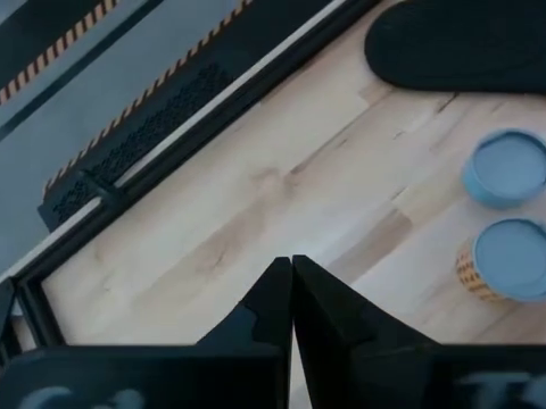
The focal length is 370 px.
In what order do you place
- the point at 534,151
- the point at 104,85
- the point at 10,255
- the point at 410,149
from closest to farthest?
1. the point at 534,151
2. the point at 410,149
3. the point at 10,255
4. the point at 104,85

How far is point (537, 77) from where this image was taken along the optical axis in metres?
0.359

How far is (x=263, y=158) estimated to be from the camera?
41.9 centimetres

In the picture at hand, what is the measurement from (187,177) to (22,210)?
161.3 cm

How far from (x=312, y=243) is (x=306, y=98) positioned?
17.0 centimetres

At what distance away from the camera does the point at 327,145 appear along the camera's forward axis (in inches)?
15.97

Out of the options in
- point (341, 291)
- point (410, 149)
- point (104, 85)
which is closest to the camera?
point (341, 291)

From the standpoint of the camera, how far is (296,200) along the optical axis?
39.5 centimetres

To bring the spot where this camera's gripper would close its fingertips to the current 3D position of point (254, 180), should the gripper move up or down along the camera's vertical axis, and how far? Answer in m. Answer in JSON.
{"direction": "up", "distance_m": 0.048}

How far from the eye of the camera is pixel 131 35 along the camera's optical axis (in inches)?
70.32

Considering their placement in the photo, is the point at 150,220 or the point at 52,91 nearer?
the point at 150,220

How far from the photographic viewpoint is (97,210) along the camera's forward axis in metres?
0.424

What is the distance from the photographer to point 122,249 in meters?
0.426

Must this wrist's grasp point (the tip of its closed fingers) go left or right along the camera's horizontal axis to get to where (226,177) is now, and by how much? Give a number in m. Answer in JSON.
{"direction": "left", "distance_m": 0.058}

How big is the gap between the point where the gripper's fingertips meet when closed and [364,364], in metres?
0.057

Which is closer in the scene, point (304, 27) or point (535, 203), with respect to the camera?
point (535, 203)

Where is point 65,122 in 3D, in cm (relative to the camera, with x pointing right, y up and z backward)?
(-100.9, 40.0, -173.3)

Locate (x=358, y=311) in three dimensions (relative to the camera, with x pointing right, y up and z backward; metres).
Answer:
(0.016, -0.020, -0.070)

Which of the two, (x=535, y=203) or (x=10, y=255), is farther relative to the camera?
(x=10, y=255)

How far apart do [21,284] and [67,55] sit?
1.851 m

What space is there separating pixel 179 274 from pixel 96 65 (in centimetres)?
177.1

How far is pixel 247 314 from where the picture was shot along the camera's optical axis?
6.8cm

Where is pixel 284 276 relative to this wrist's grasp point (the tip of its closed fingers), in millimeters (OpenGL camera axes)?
(-2, 3, 21)

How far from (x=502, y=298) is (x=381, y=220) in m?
0.121

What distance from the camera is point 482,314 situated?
12.87 inches

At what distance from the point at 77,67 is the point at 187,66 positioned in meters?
0.626

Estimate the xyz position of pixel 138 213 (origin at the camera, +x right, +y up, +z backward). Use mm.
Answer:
(-163, -10, -435)
